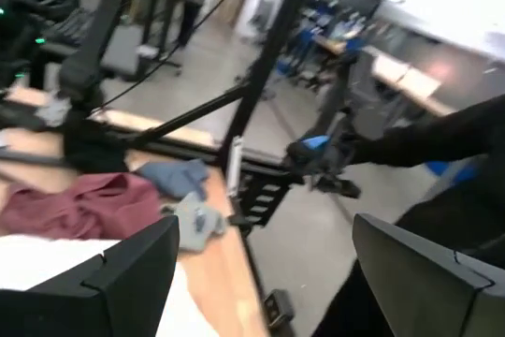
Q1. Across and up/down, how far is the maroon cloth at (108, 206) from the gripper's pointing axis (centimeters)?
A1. left by 21.5, down by 16.0

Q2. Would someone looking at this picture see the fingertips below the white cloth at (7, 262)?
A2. No.

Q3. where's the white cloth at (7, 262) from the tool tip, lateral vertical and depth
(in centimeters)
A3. left by 26.8, down by 15.6, forward by 18.5

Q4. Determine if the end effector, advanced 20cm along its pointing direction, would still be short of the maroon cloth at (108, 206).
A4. Yes.

